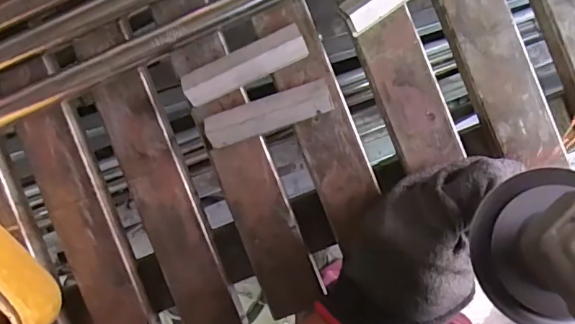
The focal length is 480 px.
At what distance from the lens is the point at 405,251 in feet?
1.05

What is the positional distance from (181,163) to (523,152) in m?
0.29

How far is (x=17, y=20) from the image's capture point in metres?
0.41

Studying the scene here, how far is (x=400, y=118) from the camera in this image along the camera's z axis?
397 millimetres

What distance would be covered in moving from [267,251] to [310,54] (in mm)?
169

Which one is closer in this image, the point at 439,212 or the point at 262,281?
the point at 439,212

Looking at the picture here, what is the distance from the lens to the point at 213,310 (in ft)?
1.36

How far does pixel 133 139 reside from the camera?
1.346 feet

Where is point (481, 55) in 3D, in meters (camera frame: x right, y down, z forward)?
(0.159, -0.087, 0.389)

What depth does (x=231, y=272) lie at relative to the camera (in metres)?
0.44

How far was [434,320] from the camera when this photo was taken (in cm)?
33.2

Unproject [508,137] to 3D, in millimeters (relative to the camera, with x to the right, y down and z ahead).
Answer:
(182, -20, 391)

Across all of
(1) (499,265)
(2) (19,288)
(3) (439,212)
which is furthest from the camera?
(2) (19,288)

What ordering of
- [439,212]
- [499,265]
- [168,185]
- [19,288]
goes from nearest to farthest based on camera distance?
[499,265] → [439,212] → [19,288] → [168,185]

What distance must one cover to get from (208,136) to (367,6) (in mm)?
164

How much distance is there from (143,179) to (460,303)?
0.884 feet

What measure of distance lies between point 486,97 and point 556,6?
0.293 feet

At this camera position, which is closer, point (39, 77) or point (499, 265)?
point (499, 265)

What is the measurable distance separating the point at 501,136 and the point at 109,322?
0.37m

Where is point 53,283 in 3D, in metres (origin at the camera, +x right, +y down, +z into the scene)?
(-0.206, 0.107, 0.425)

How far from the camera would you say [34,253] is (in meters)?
0.43

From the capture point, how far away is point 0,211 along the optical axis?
1.412ft
